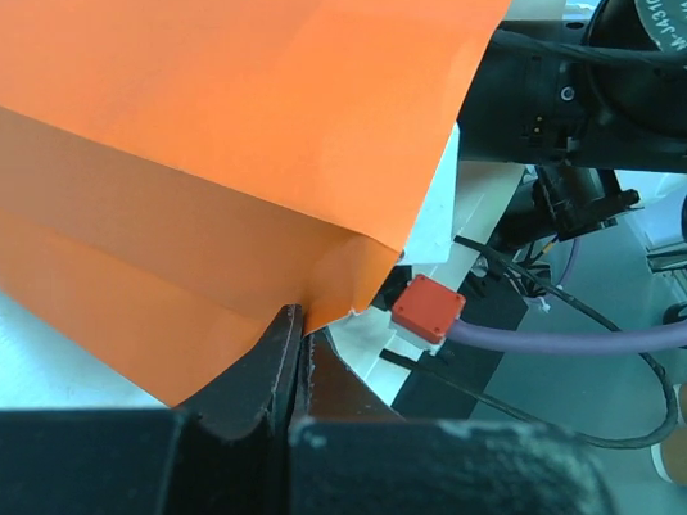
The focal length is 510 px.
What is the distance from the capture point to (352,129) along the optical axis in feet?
0.47

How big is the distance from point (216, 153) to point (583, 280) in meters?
0.61

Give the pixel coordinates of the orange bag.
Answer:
[194, 104]

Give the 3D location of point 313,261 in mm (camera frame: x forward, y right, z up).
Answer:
(138, -8, -1)

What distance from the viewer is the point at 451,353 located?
480 mm

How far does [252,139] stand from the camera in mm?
145

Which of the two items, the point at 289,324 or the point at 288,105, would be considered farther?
the point at 288,105

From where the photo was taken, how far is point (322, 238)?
0.436 ft

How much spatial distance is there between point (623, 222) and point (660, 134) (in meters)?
0.66

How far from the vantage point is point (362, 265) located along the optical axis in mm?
129

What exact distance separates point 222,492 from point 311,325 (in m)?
0.08

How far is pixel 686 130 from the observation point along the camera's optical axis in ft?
0.56

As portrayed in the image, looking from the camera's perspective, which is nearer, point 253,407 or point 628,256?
point 253,407

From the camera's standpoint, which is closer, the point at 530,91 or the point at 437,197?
the point at 437,197

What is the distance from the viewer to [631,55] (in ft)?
0.49

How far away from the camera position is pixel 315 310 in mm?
142

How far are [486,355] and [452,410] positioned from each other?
7.4cm

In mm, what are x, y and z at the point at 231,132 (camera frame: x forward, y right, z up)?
(146, -33, 36)
